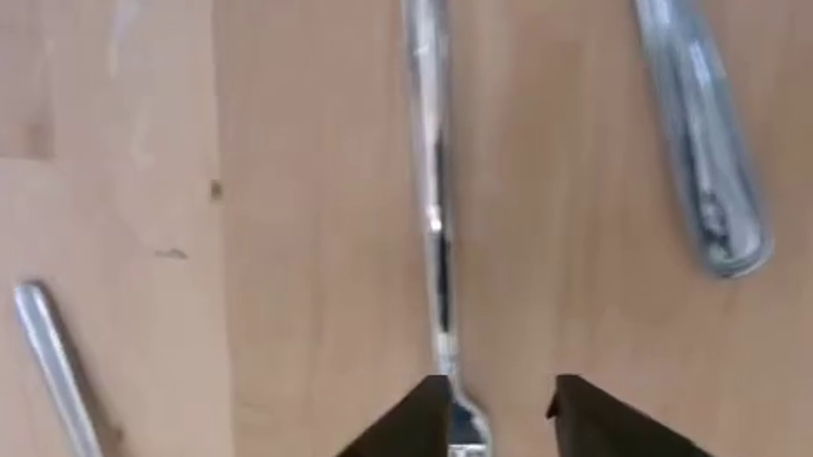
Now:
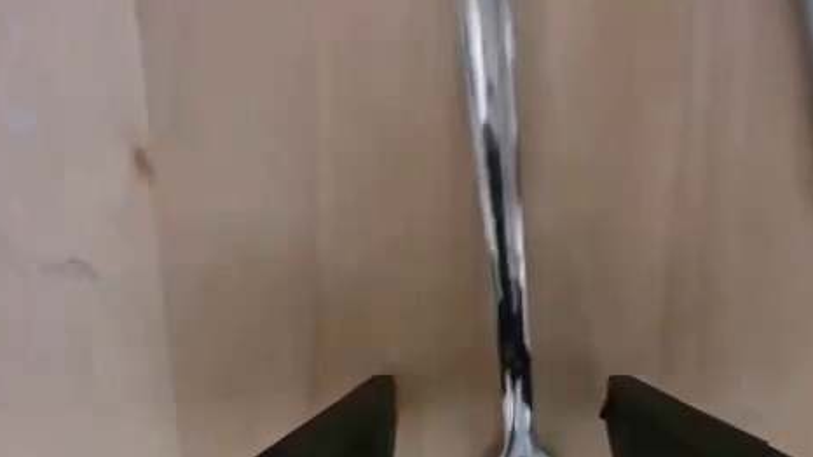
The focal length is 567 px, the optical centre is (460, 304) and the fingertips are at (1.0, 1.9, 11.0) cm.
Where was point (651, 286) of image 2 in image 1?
[550, 286]
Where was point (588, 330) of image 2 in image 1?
[503, 312]
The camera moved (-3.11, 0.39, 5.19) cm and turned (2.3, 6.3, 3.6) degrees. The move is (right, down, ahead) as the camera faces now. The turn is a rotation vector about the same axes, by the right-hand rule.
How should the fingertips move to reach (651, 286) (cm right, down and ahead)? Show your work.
Same point in image 1: (550, 286)
Lens distortion: small
With the camera's turn undone = (550, 286) rotated by (-2.3, -6.3, -3.6) degrees = (486, 305)
Disparity in x = 486 - 651 = -165 px
Pixels from centre = 486 - 460 = 26 px
Depth = (focal length * move right - pixels from centre * move ahead) / disparity = (567 * (-3.11) - 26 * 5.19) / (-165) = (-1763.37 - 134.94) / (-165) = -1898.31 / (-165) = 11.5 cm
Right of the camera = (x - centre x) * depth / focal length = (651 - 460) * 11.5 / 567 = 3.9 cm
Down from the camera = (y - centre y) * depth / focal length = (286 - 304) * 11.5 / 567 = -0.4 cm
From the fingertips = (right, down, depth) - fingertips = (3.9, -0.4, 11.5) - (1.0, 1.9, 11.0) = (2.9, -2.3, 0.5) cm
Would the fingertips close on that exact spot? no
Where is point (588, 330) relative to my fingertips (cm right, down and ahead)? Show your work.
Same point in image 1: (503, 312)
Lens distortion: small
With the camera's turn undone = (503, 312) rotated by (-2.3, -6.3, -3.6) degrees = (442, 334)
Disparity in x = 442 - 588 = -146 px
Pixels from centre = 442 - 460 = -18 px
Depth = (focal length * move right - pixels from centre * move ahead) / disparity = (567 * (-3.11) - (-18) * 5.19) / (-146) = (-1763.37 - (-93.42)) / (-146) = -1669.95 / (-146) = 11.4 cm
Right of the camera = (x - centre x) * depth / focal length = (588 - 460) * 11.4 / 567 = 2.6 cm
Down from the camera = (y - centre y) * depth / focal length = (330 - 304) * 11.4 / 567 = 0.5 cm
From the fingertips = (right, down, depth) - fingertips = (2.6, 0.5, 11.4) - (1.0, 1.9, 11.0) = (1.6, -1.4, 0.4) cm
Would the fingertips close on that exact spot? maybe
